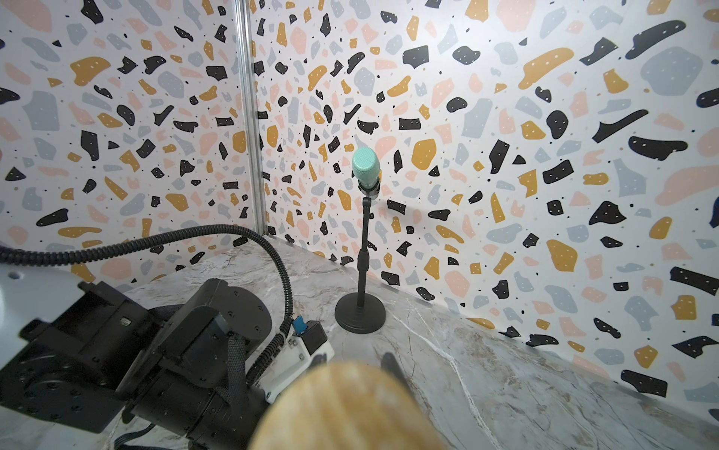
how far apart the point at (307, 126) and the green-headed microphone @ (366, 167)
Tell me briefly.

The distance is about 42.6 cm.

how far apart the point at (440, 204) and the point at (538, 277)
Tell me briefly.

The distance is about 23.4 cm.

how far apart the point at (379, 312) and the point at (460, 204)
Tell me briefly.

The distance is about 28.6 cm.

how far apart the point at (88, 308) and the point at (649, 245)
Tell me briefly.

The distance is about 71.4 cm.

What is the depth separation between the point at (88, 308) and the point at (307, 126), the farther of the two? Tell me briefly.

It's 53.9 cm deeper.

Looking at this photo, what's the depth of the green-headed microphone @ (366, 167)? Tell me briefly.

Estimated at 38.0 cm.

